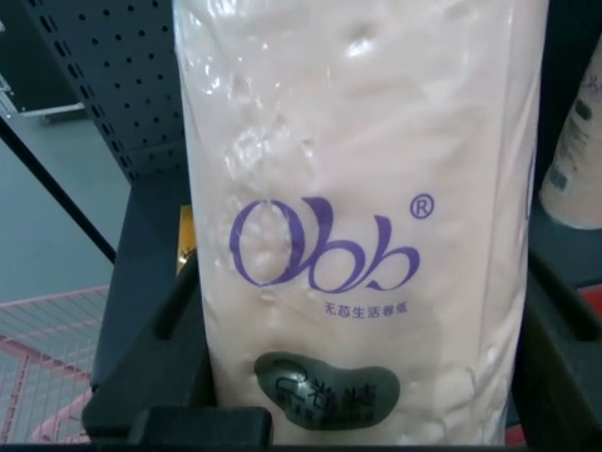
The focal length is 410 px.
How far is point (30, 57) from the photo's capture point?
1947 millimetres

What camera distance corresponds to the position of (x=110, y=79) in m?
0.50

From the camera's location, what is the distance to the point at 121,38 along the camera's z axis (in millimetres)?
468

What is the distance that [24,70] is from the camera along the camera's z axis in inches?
78.08

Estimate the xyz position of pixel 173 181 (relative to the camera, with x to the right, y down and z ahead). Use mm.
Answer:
(-167, -59, 568)

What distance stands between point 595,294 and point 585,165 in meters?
0.12

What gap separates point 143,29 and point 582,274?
0.51m

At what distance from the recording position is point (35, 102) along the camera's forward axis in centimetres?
209.7

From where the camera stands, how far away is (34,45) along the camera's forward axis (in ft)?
6.28

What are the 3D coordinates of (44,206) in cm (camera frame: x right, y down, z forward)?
(-122.2, -9.2, 208.8)

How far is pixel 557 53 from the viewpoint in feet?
1.22

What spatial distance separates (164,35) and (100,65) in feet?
0.27

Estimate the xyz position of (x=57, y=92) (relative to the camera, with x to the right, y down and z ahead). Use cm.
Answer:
(-116.0, -63.8, 208.8)

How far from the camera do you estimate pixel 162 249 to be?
48.6cm

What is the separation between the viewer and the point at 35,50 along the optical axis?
1.93 metres

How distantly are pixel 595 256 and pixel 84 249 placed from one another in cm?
190.5

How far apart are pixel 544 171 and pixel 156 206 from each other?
468mm
